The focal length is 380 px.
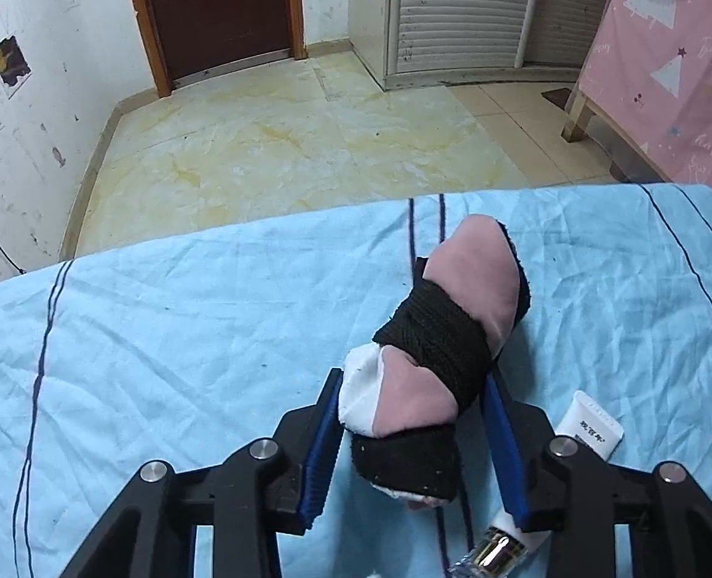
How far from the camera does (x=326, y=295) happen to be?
16.2 cm

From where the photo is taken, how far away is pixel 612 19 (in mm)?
889

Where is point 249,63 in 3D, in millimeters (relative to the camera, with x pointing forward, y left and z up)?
(1871, 668, 1300)

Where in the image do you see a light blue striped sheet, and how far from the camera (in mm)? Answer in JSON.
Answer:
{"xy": [177, 345], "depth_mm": 152}

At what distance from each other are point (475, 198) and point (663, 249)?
11.7cm

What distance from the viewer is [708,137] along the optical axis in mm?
731

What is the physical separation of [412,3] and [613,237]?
162.5cm

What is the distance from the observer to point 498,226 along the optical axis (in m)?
0.12

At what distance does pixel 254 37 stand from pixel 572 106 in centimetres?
172.6

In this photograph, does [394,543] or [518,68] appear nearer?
[394,543]

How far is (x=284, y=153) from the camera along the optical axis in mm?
1407

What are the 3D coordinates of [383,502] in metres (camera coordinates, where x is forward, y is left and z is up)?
(0.116, -0.007, -0.074)

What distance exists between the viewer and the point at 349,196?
4.131 ft

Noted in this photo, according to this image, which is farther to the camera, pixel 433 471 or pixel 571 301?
pixel 571 301

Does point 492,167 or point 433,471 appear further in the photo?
point 492,167

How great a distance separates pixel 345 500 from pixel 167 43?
7.674 ft

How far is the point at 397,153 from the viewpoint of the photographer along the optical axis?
4.491 feet

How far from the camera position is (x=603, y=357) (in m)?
0.14
